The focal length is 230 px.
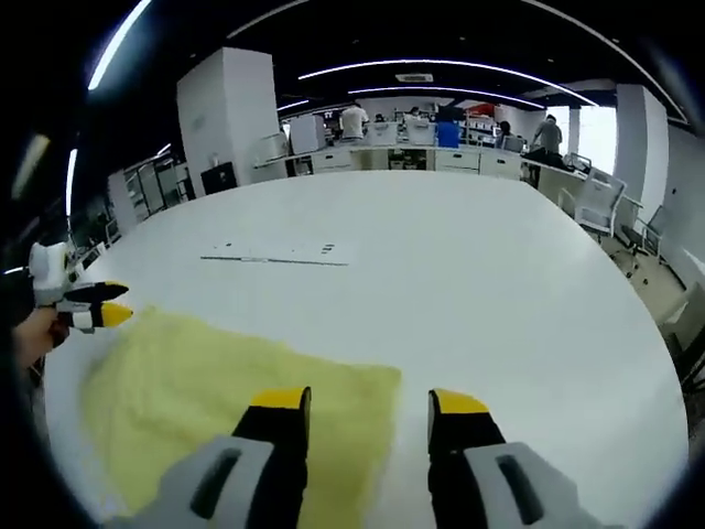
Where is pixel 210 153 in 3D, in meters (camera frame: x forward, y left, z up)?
(2.004, 1.831, 1.537)

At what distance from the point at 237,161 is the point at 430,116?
5.17 m

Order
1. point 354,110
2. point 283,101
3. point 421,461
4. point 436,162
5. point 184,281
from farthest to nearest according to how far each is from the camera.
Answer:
1. point 283,101
2. point 354,110
3. point 436,162
4. point 184,281
5. point 421,461

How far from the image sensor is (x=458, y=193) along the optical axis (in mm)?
489

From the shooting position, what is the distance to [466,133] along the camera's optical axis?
4.57 metres

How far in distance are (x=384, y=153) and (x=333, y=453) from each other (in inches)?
180.40

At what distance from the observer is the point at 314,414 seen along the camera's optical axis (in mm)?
129

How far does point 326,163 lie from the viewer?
197.4 cm

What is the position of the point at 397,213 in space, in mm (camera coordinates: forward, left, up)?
(400, -58, 124)

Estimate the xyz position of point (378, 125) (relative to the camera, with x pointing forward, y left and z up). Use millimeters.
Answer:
(1712, -123, 1393)

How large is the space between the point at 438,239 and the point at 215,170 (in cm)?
268.4

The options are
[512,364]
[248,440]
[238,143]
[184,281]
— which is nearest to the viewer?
[248,440]

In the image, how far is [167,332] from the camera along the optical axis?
0.19 m

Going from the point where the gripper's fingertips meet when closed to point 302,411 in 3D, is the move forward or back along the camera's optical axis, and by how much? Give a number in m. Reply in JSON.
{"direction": "back", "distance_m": 0.047}

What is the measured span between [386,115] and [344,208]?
6484mm

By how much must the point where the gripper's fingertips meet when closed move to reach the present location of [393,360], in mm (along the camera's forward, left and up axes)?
(37, -10, -3)

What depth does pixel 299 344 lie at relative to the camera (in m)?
0.18

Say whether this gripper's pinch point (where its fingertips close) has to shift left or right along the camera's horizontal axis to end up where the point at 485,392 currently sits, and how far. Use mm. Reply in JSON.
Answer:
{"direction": "right", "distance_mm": 72}

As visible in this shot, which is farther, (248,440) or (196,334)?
(196,334)

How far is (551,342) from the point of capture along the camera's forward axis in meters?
0.15

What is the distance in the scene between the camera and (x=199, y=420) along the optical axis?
11.8 centimetres

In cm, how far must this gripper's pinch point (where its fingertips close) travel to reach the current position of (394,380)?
2.4

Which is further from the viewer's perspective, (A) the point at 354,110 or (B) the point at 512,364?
(A) the point at 354,110

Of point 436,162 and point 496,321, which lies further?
point 436,162

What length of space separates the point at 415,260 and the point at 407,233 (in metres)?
0.08

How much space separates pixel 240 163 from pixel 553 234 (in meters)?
2.81

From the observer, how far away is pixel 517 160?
152.2 centimetres
